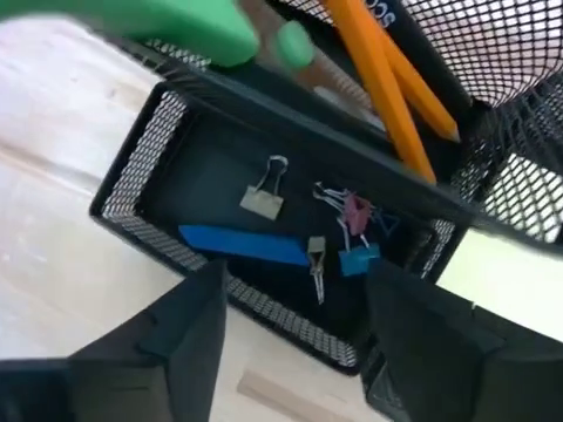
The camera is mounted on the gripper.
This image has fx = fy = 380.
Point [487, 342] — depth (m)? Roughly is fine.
0.06

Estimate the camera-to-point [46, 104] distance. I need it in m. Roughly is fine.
0.17

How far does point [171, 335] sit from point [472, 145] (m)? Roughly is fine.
0.13

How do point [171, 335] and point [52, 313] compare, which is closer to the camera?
point [171, 335]

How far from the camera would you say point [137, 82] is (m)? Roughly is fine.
0.16

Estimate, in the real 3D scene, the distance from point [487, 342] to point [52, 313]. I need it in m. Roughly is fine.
0.18

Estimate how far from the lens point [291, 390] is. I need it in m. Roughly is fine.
0.16

